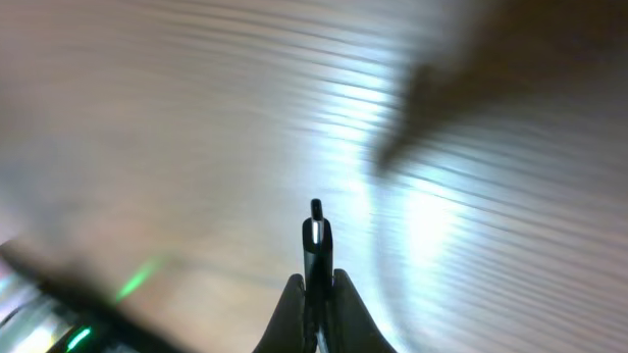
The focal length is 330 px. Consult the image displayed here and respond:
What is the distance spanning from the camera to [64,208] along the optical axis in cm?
24.4

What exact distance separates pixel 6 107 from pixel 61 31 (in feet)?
0.321

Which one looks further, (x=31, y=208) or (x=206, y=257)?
(x=31, y=208)

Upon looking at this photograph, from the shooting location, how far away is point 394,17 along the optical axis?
0.079 metres

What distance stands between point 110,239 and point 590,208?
0.894 ft

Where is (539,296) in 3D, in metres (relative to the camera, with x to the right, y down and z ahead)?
(0.074, 0.039, 0.108)

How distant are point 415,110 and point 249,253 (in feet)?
0.375

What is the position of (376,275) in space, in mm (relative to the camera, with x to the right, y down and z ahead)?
(26, 41, 136)

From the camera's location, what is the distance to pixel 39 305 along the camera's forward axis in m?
0.391

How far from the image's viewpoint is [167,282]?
24.0 cm

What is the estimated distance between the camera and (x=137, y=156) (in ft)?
0.526

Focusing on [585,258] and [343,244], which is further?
[343,244]

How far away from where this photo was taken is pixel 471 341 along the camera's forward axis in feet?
0.446

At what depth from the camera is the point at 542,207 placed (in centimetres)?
9.1

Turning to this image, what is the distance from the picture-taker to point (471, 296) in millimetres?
121

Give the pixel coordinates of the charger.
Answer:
(316, 229)

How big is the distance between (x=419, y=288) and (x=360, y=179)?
0.177ft

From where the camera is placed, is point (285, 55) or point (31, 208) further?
point (31, 208)
